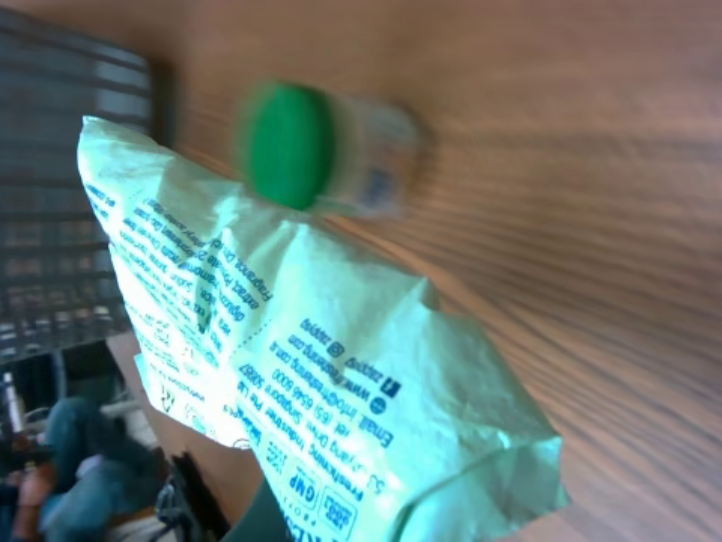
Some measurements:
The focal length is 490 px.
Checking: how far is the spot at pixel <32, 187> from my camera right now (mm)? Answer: Depth: 487 millimetres.
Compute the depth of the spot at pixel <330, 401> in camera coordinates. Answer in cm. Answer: Estimated at 7.0 centimetres.
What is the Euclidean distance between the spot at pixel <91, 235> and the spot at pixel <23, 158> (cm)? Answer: Just about 10.5 centimetres.
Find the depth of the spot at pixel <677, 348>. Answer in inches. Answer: Somewhere near 7.1 inches.
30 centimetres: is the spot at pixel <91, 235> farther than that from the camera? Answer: yes
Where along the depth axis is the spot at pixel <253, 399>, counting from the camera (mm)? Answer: The spot at pixel <253, 399> sits about 76 millimetres away.
